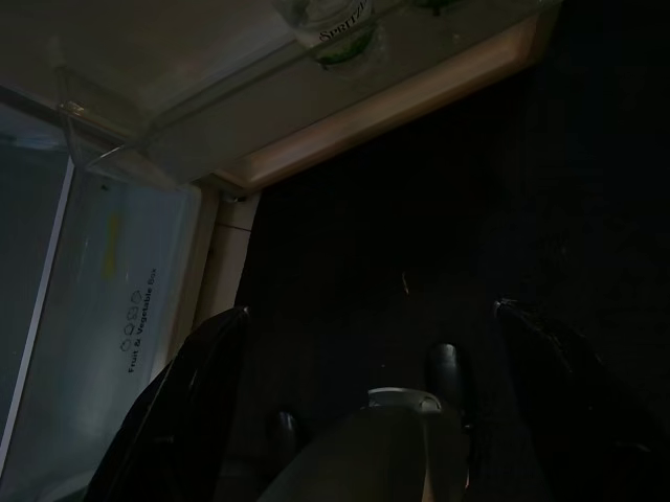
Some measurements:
The camera sees the spot at pixel (x=128, y=320) at a depth of 25.9 inches.
The camera sees the spot at pixel (x=190, y=47) at a depth of 13.5 inches.
The camera sees the spot at pixel (x=596, y=240) at a depth of 21.6 inches.
